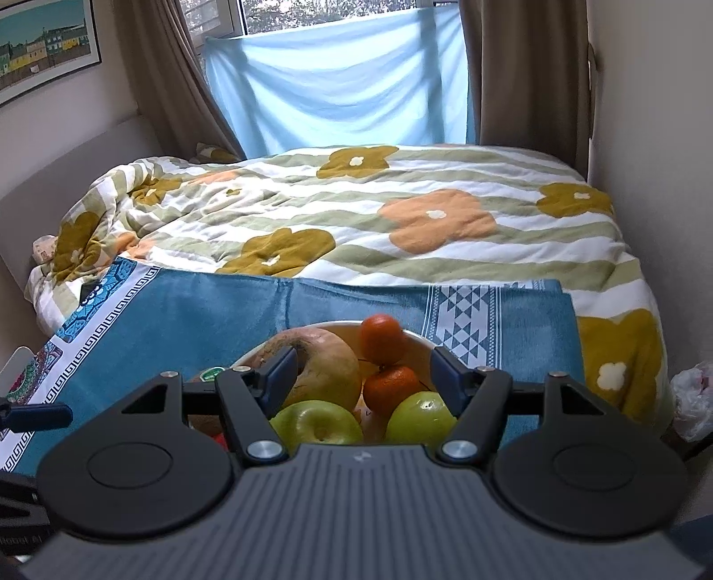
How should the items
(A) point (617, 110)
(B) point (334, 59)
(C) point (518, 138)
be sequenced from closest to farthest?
1. (A) point (617, 110)
2. (C) point (518, 138)
3. (B) point (334, 59)

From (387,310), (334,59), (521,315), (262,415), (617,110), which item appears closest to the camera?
(262,415)

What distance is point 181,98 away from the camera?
144.2 centimetres

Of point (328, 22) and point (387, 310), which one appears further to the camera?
point (328, 22)

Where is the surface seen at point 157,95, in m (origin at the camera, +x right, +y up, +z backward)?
(-1.137, 0.997, -1.404)

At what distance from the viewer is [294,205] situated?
98.7 cm

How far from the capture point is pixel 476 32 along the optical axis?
0.995 meters

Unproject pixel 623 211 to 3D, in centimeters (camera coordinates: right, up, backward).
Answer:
(86.3, 20.4, -82.6)

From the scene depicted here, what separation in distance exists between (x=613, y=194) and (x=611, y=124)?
0.821ft

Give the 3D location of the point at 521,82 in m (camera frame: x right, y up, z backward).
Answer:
(0.624, 0.739, -1.023)

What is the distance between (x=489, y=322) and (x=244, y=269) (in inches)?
24.59

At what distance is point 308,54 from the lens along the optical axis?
51.41 inches

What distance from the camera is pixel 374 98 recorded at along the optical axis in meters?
1.388

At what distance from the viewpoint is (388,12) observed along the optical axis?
3.654 feet

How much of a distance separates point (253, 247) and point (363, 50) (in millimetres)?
1067

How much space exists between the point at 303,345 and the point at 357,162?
1.022 m

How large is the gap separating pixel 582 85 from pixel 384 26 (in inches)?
34.06

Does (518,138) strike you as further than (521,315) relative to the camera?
Yes

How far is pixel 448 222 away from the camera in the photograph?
2.512ft

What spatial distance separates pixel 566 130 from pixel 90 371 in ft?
5.152

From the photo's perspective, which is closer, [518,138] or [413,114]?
[518,138]

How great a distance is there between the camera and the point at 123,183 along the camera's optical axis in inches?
39.50

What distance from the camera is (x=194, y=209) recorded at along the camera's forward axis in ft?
3.555
